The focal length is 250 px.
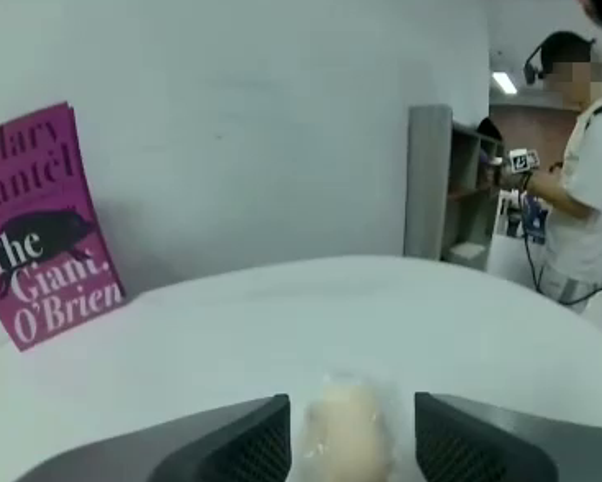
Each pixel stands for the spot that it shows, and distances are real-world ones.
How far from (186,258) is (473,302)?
0.40m

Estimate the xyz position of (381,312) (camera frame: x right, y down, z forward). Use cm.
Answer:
(7.3, 6.6, 21.3)

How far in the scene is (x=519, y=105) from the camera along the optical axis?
350.6 cm

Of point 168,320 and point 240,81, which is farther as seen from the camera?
point 240,81

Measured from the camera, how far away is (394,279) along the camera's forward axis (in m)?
0.27

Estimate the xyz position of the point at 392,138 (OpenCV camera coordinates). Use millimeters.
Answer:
(243, -291, 637)

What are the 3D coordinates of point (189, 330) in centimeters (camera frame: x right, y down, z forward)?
(-11.0, 8.2, 22.5)

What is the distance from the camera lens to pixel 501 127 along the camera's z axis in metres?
3.88

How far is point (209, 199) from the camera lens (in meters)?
0.39

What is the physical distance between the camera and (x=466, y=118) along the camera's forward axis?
0.93m

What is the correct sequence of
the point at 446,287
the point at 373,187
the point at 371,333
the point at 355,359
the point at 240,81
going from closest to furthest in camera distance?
1. the point at 355,359
2. the point at 371,333
3. the point at 446,287
4. the point at 240,81
5. the point at 373,187

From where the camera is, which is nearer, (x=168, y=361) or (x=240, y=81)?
(x=168, y=361)

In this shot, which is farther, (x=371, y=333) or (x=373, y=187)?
(x=373, y=187)

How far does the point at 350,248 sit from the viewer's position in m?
0.62

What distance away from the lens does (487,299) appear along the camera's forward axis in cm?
20.2

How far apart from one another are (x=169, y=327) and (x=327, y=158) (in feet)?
1.41

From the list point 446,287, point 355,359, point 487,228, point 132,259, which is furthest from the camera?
point 487,228

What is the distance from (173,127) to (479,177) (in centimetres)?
100.3

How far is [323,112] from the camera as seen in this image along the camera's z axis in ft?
1.61

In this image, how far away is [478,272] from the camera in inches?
9.91

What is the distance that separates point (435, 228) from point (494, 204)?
26.73 inches

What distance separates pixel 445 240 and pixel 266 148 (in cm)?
91.4

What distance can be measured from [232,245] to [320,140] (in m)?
0.27
